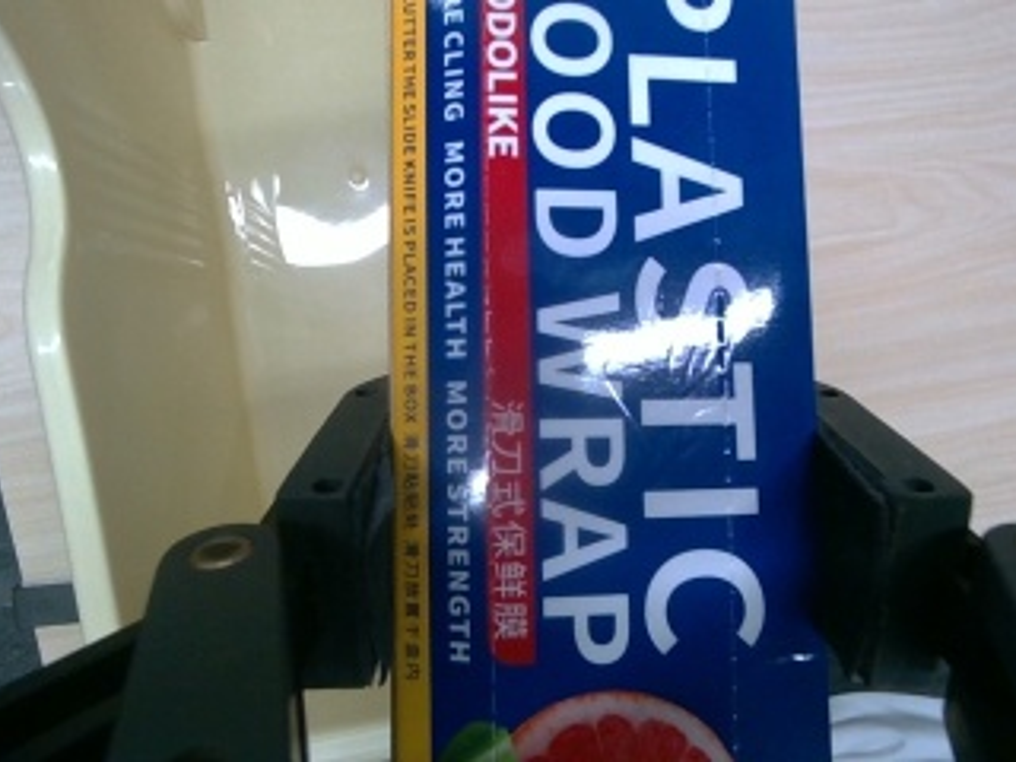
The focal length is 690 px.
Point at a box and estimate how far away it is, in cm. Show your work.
Pixel: (601, 420)
Edge pixels: (394, 383), (810, 378)
Size in the image = √((810 - 394)² + (383 - 378)²) = 416 px
Physical size ≈ 5.3 cm
Distance from the camera = focal length × physical size / size in the image = 690 × 5.3 / 416 = 8.8 cm
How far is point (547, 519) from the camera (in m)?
0.083
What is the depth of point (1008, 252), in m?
0.403
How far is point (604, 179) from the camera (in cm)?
8.9
